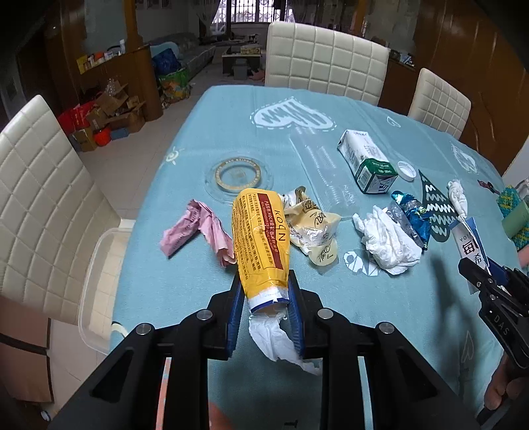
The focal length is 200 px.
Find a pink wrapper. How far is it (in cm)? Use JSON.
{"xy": [221, 245], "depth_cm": 15.0}
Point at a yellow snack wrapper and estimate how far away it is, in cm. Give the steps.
Pixel: (261, 237)
Edges: (234, 251), (289, 246)
Apparent size = sqrt((289 - 234)^2 + (251 - 246)^2) = 55 px
Physical size ≈ 3.3 cm
Depth = focal length * physical size / apparent size = 200 * 3.3 / 55 = 12.0 cm
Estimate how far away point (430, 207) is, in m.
0.250
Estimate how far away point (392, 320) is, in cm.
16.2
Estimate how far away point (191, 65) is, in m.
2.219
